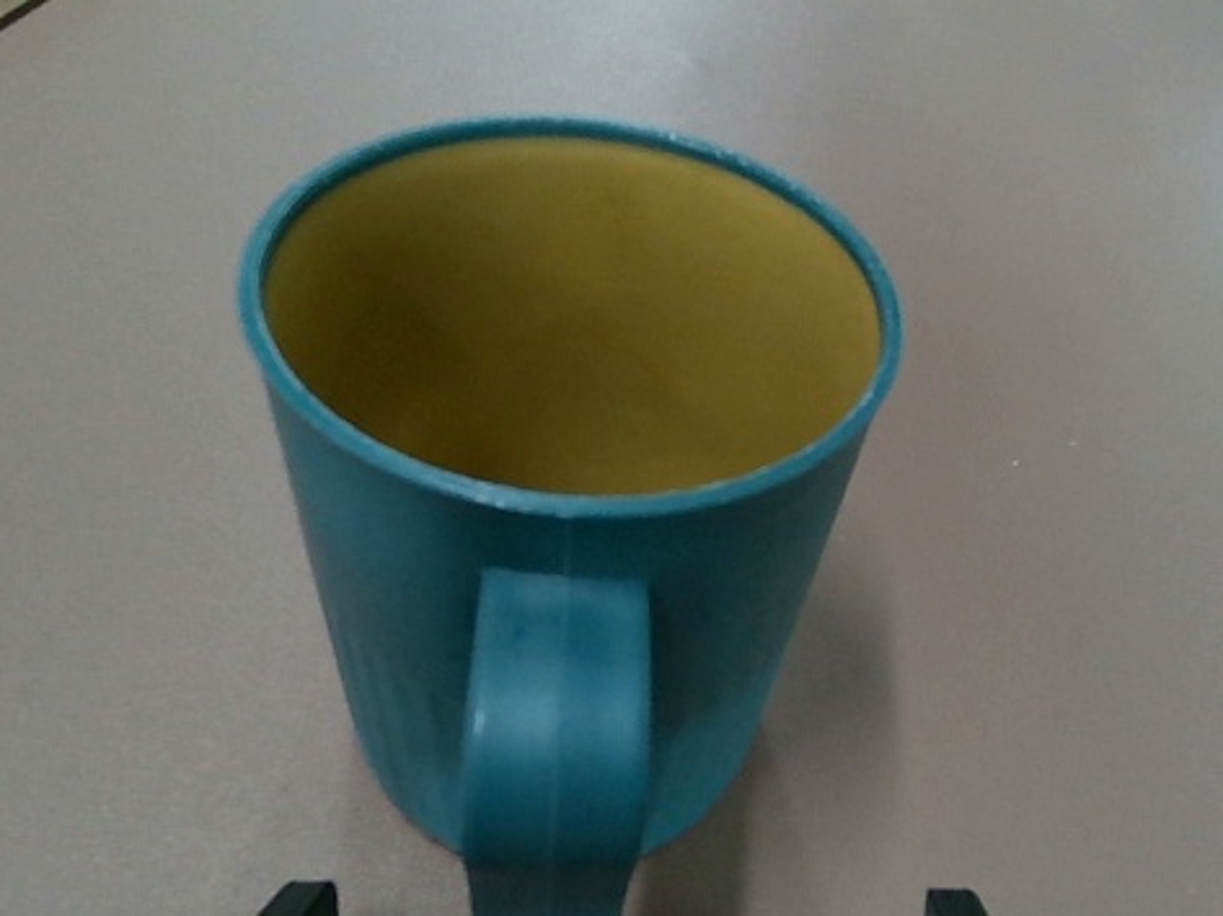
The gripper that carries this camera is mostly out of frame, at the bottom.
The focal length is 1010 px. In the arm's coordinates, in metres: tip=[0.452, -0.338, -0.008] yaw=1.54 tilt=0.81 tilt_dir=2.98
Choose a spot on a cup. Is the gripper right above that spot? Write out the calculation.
Cup: pixel (577, 358)
Where the gripper would land: (635, 905)
Error right in the image ≈ -0.015 m
Error up in the image ≈ 0.072 m
Image right, in the arm's axes = (cos(yaw), sin(yaw)) = (cos(1.54), sin(1.54)) = (0.031, 1.000)
Image up, in the arm's axes = (-sin(yaw), cos(yaw)) = (-1.000, 0.031)
Move = error right · image right + error up · image up = -0.015 · (0.031, 1.000) + 0.072 · (-1.000, 0.031) = (-0.072, -0.013) m
New position = tip + move = (0.452, -0.338) + (-0.072, -0.013) = (0.380, -0.351) m
Length of the move = √((-0.072)² + (-0.013)²) = 0.073 m
Lined up (within 0.02 m)? 0.073 ≥ 0.02, so no
